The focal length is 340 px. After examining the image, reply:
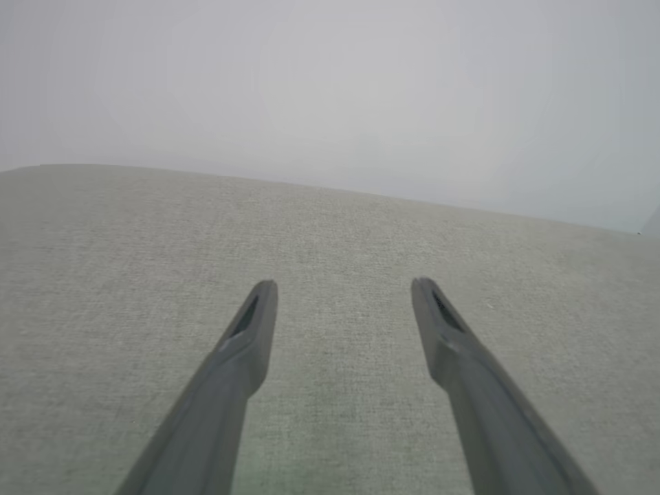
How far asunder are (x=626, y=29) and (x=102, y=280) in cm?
66.4

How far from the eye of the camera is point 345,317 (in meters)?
0.210

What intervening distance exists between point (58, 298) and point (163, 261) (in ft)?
0.199

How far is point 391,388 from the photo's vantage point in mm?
176

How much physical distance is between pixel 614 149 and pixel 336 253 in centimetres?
56.9

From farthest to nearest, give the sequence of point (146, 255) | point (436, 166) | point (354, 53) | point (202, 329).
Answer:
point (436, 166) > point (354, 53) > point (146, 255) > point (202, 329)

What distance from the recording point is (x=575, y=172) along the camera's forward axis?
1.805ft

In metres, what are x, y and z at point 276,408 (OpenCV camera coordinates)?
(-0.026, 0.077, 0.163)

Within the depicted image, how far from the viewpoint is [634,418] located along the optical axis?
0.583ft

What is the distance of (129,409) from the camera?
156 mm

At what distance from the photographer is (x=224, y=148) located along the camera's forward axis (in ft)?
1.607

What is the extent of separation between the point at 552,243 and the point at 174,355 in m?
0.331

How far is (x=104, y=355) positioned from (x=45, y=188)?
0.220 meters

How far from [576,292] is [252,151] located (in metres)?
0.428

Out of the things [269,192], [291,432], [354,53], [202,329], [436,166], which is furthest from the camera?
[436,166]

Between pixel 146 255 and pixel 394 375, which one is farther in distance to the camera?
pixel 146 255

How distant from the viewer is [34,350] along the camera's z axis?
17.4 cm

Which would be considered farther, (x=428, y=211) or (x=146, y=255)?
(x=428, y=211)

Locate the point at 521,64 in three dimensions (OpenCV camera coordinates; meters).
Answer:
(0.264, -0.253, 0.441)

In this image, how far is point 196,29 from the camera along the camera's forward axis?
0.398 m

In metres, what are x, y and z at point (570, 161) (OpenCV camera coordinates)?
(0.405, -0.144, 0.538)

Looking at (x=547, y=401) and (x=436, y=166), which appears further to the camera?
(x=436, y=166)

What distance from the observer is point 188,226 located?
27.0cm
